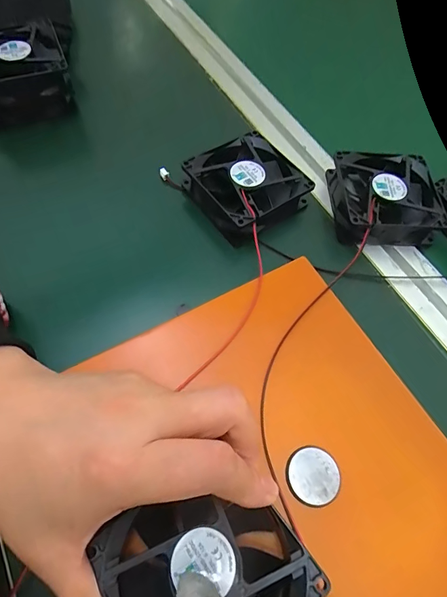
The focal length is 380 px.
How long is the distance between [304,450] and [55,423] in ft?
0.438

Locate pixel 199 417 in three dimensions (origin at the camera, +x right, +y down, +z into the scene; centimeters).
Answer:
(-1.1, 5.1, 16.5)

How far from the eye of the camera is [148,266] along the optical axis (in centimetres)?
56.6

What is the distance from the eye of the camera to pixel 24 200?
1.376ft

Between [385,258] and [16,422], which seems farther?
[385,258]

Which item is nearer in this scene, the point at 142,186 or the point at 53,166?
the point at 53,166

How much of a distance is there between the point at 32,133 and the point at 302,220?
0.853ft

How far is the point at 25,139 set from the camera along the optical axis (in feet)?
1.125

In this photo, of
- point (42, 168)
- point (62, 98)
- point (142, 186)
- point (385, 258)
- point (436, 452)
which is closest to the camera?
point (436, 452)

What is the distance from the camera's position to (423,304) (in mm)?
285

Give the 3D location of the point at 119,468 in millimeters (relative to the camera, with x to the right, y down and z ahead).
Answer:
(-40, 65, 146)

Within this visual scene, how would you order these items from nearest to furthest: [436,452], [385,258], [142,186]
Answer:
[436,452], [385,258], [142,186]

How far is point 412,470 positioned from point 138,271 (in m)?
0.441

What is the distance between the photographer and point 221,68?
1.396 ft

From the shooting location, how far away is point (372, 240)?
0.983 feet

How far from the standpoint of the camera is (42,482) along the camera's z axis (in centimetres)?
15.1

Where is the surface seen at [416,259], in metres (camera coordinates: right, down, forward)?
(0.156, -0.032, 0.306)

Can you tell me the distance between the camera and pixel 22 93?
320 mm

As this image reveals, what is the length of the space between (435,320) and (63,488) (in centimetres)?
26.2

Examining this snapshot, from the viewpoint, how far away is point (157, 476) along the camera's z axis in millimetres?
149

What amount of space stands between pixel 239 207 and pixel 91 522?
22.1 cm

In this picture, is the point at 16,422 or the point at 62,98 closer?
the point at 16,422

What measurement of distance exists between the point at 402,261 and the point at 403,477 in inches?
6.56
